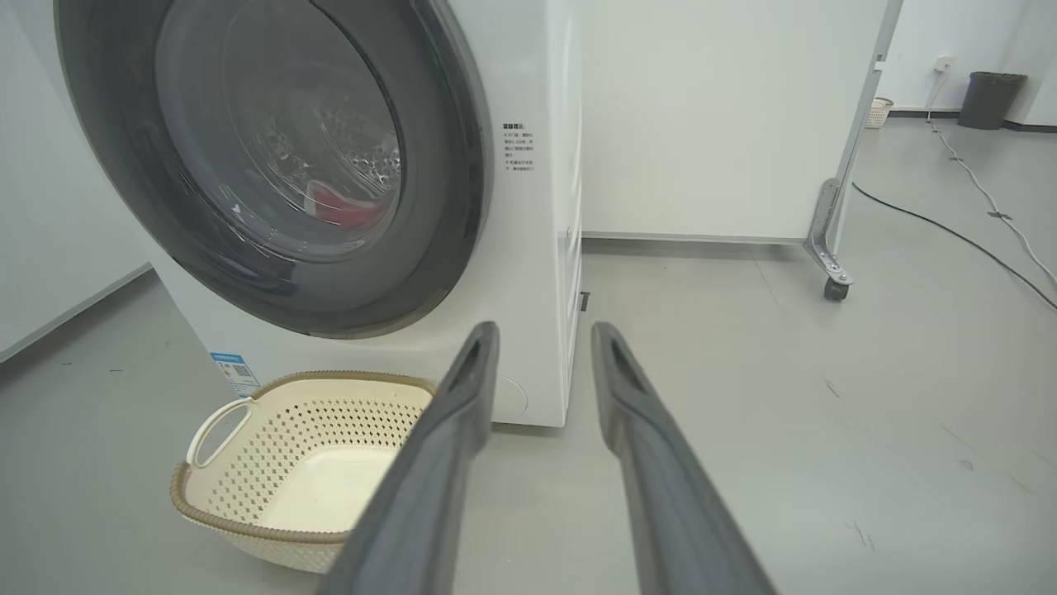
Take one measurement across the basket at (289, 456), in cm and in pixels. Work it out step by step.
Real size: about 22.0 cm
Endpoints: (236, 545), (340, 372)
Size in the image = sqrt((340 - 236)^2 + (545 - 372)^2) = 202 px
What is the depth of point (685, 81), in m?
0.81
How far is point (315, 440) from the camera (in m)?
0.59
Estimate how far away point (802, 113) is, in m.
0.81
